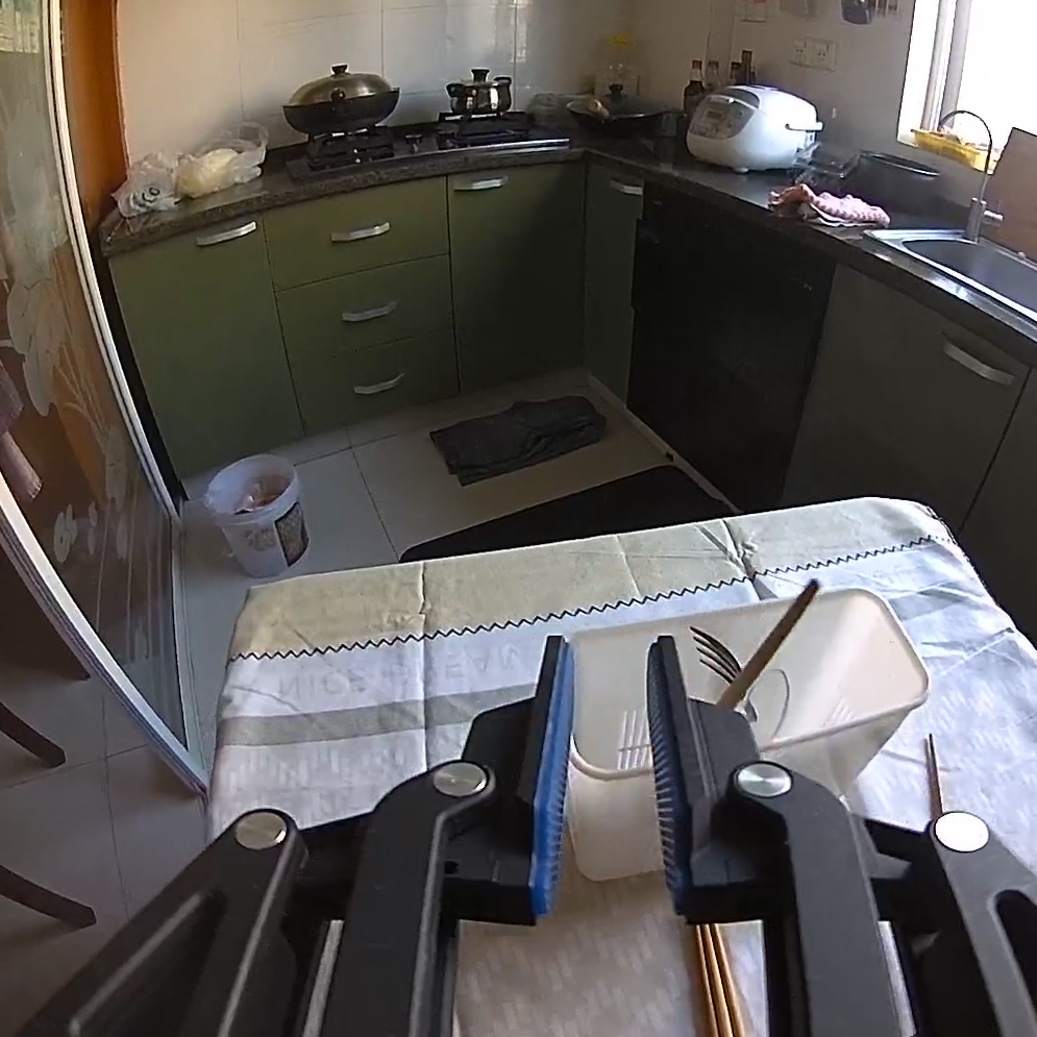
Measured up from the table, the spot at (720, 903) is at 0.276 meters.
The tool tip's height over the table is 0.243 meters.
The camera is 0.355 meters above the table.
